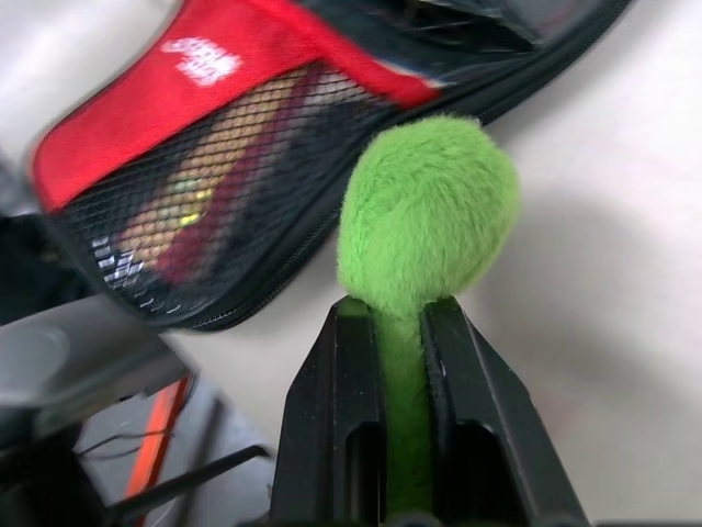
Range to the green zipper tag at [426, 210] in mm? Answer in a sentence.

The scene depth at the green zipper tag at [426, 210] is 80 millimeters.

which one is more distant the spot at pixel [378, 378] or the spot at pixel [659, 321]
Answer in a sentence.

Depth comparison of the spot at pixel [378, 378] and the spot at pixel [659, 321]: the farther is the spot at pixel [659, 321].

Is it more than 200 millimeters from the camera to the spot at pixel [120, 174]?

no

please estimate depth for the spot at pixel [126, 120]
Measure in mm. Answer in a sentence.

From the viewpoint of this photo, the spot at pixel [126, 120] is 168 millimeters away.

Work out how far the spot at pixel [134, 302] is from the green zipper tag at [426, 210]. Measure in mm. Answer in a sentence.

Going straight from the spot at pixel [134, 302] to the green zipper tag at [426, 210] covers 114 millimeters.

